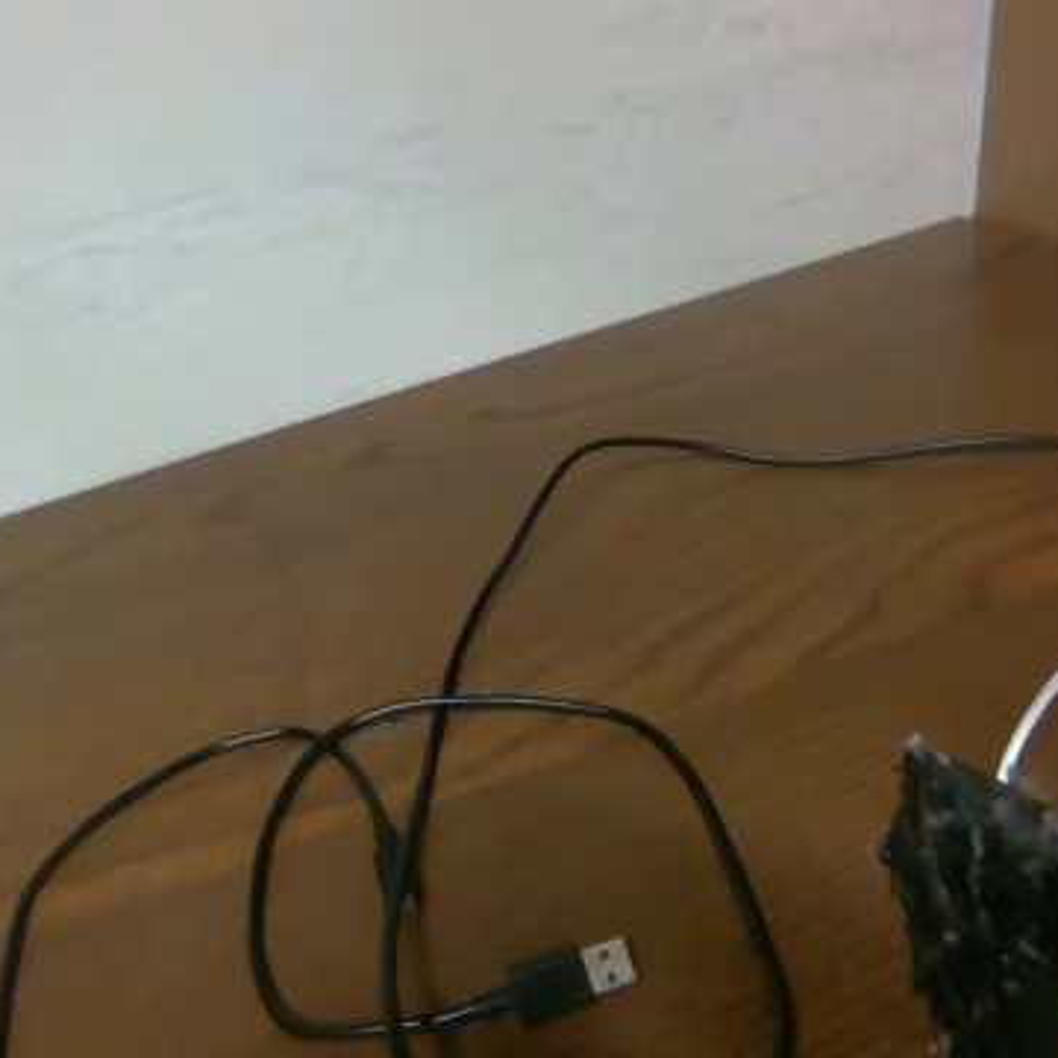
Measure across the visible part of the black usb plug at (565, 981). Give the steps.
True span ≈ 3.3 cm
Opposite edges: (513, 999), (630, 960)
Apparent span = √((630 - 513)² + (999 - 960)²) = 123 px
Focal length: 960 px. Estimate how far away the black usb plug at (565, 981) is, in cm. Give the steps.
Distance = focal length · true span / apparent span = 960 · 3.3 / 123 = 25.8 cm
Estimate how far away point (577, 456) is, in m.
0.506
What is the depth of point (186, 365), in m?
0.582
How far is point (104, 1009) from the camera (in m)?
0.286
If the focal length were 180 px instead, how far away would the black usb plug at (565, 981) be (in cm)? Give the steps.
Distance = focal length · true span / apparent span = 180 · 3.3 / 123 = 4.8 cm
